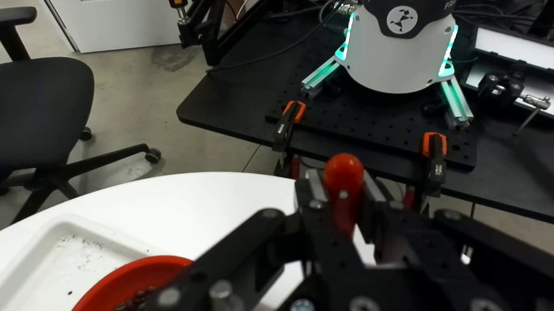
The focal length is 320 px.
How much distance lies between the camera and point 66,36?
1995mm

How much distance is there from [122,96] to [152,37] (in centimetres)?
48.9

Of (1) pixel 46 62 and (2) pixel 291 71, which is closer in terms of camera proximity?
(2) pixel 291 71

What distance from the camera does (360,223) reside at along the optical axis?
0.159 meters

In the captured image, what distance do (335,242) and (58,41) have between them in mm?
2674

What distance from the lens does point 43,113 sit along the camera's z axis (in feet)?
3.183

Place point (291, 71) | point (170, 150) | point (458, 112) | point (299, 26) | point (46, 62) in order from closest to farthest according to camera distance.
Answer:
1. point (458, 112)
2. point (291, 71)
3. point (299, 26)
4. point (46, 62)
5. point (170, 150)

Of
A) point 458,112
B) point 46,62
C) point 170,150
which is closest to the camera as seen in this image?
point 458,112

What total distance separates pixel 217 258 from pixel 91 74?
1273 mm

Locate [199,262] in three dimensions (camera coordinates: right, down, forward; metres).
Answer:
(-0.023, 0.032, 0.094)

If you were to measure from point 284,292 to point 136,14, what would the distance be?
2.042m

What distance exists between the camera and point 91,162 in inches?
48.20

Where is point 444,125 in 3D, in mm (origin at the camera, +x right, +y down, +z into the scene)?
(250, -44, 472)

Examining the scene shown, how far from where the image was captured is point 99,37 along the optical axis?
2.019 metres

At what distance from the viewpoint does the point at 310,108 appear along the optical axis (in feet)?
1.684

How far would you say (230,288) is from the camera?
0.087m

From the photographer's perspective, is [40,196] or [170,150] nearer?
[40,196]

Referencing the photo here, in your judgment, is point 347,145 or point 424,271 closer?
point 424,271

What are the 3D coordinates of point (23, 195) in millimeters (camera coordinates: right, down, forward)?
(-1083, 171, 1362)

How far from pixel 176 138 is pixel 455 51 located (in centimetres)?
125.2

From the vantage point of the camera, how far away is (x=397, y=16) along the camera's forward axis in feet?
1.340

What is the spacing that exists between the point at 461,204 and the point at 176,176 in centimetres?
117.0

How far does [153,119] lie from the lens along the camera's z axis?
5.247ft
